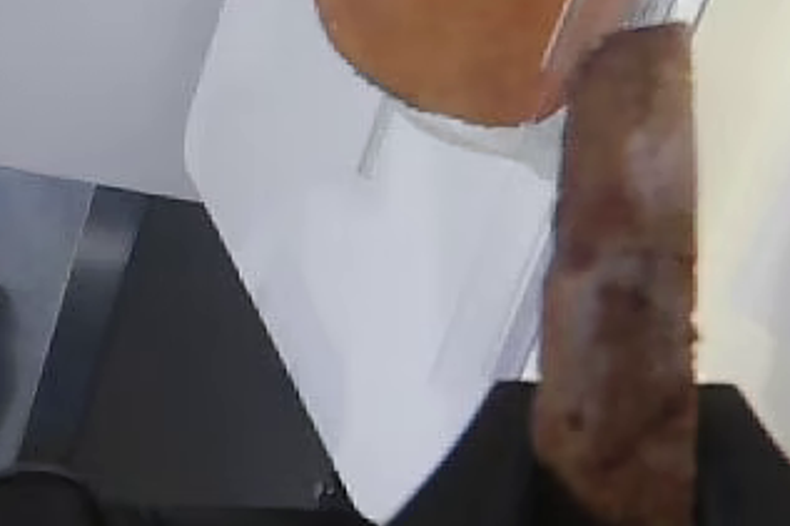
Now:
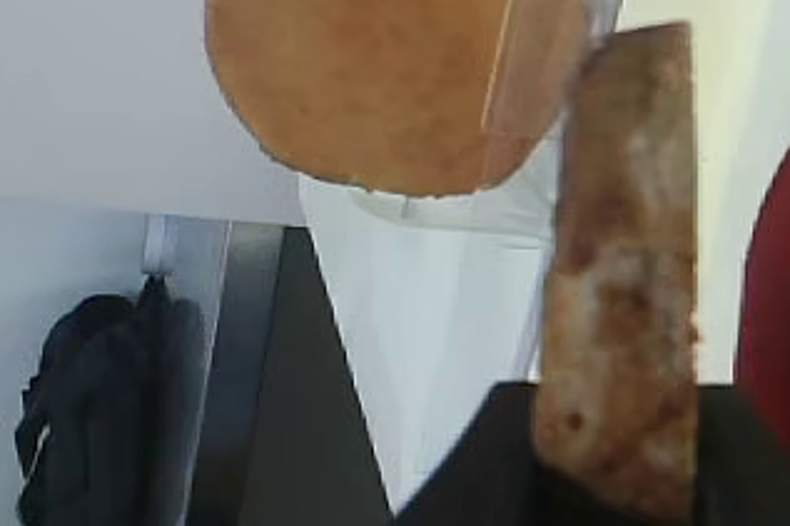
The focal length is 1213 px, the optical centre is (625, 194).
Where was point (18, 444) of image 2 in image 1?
out of view
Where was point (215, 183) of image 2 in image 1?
[92, 145]
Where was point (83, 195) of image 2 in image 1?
out of view
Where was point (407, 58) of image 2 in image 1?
out of view
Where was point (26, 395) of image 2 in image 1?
out of view
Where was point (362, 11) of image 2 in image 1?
out of view
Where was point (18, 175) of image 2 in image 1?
out of view
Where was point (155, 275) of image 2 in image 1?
out of view
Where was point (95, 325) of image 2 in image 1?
out of view
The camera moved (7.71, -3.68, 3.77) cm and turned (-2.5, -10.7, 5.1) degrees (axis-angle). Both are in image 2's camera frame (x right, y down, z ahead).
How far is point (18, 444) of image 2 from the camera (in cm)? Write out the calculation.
In image 1: out of view, so can't triangulate
Depth by eye ≈ 148.0 cm
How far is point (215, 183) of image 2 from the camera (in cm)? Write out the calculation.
In image 1: (92, 145)
Lens distortion: small
Corrected for the turn = (92, 145) rotated by (2.5, 10.7, -5.1) degrees = (339, 131)
Parallax in x = 339 - 215 = 124 px
Pixels from centre = 339 - 625 = -286 px
Depth = (focal length * move right - pixels from centre * move ahead) / parallax = (1213 * 7.71 - (-286) * 3.77) / 124 = (9352.23 - (-1078.22)) / 124 = 10430.45 / 124 = 84.1 cm
